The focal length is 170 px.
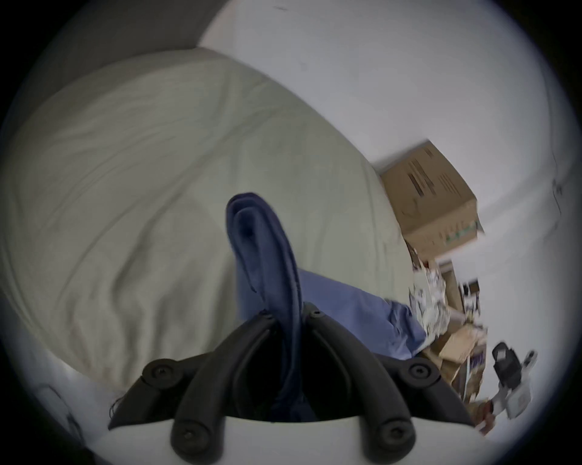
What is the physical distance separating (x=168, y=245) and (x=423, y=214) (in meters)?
1.065

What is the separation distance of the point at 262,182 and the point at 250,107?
31.3 centimetres

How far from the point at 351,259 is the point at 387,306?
0.570 feet

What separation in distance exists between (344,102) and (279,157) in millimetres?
790

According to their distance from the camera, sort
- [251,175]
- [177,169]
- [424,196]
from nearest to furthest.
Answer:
[177,169] < [251,175] < [424,196]

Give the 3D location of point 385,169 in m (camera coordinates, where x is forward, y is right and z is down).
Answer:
(1.135, 0.720, -0.489)

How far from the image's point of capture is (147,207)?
0.156 metres

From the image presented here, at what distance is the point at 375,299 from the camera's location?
13.74 inches

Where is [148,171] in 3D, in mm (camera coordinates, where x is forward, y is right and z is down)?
(171, -193, -84)

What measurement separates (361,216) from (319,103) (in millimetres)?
757

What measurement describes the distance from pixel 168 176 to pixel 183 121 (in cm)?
15.1

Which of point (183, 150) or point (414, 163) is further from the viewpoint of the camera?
point (414, 163)

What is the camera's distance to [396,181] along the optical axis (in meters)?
1.005

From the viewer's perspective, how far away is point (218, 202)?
0.736ft

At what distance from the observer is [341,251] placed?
1.174ft

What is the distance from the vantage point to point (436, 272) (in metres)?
1.118

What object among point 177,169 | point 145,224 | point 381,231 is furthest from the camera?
point 381,231

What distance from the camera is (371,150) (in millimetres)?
1024

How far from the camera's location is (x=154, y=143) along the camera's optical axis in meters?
0.189

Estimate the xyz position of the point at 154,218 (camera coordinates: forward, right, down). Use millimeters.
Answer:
(159, -157, -18)

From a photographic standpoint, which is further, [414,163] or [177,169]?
[414,163]

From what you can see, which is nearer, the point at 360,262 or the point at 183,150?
the point at 183,150

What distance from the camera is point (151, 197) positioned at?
16.4 cm
